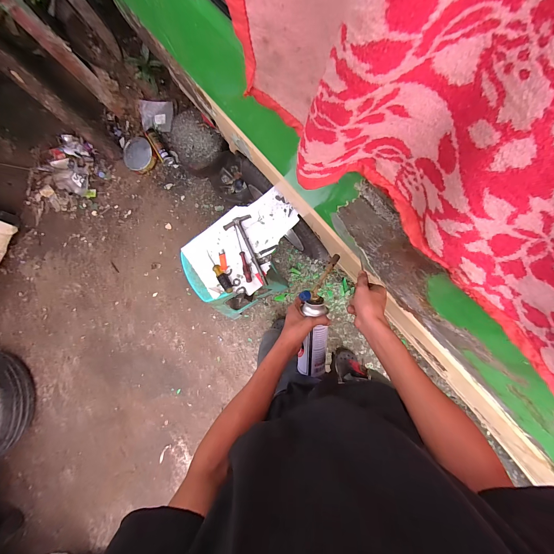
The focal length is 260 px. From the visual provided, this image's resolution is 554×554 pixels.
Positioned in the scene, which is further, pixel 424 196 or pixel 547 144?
pixel 424 196

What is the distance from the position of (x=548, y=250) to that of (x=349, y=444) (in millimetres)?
286

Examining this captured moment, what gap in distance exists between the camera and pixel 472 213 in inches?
10.34

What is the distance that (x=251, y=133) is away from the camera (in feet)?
4.03

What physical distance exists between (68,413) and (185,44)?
181.2cm

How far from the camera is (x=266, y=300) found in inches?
53.44

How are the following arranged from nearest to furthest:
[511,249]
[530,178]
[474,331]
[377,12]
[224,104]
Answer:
1. [377,12]
2. [530,178]
3. [511,249]
4. [474,331]
5. [224,104]

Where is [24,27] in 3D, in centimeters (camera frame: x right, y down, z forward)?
(-97.7, -96.3, 102.3)

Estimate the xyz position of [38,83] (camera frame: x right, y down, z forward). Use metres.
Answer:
(-1.051, -0.854, 1.167)

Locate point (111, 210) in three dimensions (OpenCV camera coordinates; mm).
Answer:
(-956, -382, 1525)

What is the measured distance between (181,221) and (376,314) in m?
1.27

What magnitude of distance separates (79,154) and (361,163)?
1.79 m

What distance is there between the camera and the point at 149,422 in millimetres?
1374

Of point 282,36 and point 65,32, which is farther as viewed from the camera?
point 65,32

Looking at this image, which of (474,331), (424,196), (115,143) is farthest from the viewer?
(115,143)

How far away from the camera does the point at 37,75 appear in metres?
1.22

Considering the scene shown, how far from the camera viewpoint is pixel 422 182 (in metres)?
0.31

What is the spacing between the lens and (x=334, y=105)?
0.797ft

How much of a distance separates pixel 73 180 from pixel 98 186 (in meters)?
0.15

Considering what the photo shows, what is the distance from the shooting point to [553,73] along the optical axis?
169mm

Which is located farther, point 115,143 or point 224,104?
point 115,143

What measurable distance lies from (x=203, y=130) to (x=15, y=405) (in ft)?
5.48

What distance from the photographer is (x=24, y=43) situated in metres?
1.11
